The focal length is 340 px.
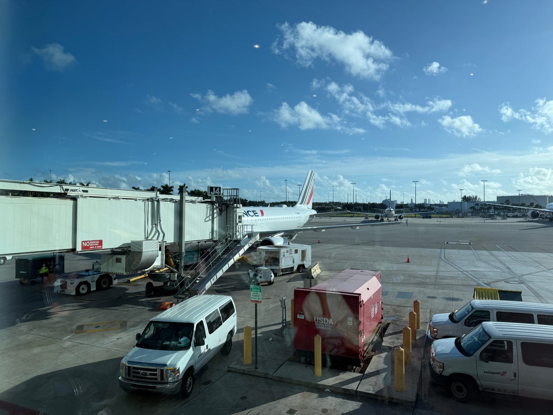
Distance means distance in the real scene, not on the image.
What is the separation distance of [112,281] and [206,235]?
684cm

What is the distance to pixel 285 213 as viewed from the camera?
3647 cm

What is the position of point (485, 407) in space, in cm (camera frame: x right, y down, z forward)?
(488, 469, 802)

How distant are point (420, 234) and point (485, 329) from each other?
160 ft

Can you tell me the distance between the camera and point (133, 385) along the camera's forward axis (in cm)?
818

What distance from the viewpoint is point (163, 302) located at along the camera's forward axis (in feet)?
55.7

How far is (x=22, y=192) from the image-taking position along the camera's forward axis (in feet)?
36.6

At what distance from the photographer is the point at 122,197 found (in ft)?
48.1

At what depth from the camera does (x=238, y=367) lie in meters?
9.98

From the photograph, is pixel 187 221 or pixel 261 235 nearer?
pixel 187 221

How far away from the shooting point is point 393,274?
2362cm

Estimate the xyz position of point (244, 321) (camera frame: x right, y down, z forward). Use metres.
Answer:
(-1.31, 4.73, 14.27)

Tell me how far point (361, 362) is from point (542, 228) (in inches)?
2770

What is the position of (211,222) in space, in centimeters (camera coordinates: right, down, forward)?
(-376, 84, 1989)

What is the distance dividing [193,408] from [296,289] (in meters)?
4.25

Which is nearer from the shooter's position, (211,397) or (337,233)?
(211,397)

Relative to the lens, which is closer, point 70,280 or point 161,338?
point 161,338

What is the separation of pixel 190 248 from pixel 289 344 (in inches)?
402

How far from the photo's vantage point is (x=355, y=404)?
824 centimetres

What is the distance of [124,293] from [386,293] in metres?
14.6

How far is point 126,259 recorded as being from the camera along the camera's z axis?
14.8 metres

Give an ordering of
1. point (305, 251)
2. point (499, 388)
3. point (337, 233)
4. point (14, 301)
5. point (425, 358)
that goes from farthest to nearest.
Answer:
point (337, 233), point (305, 251), point (14, 301), point (425, 358), point (499, 388)

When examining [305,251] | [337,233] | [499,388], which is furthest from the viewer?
[337,233]
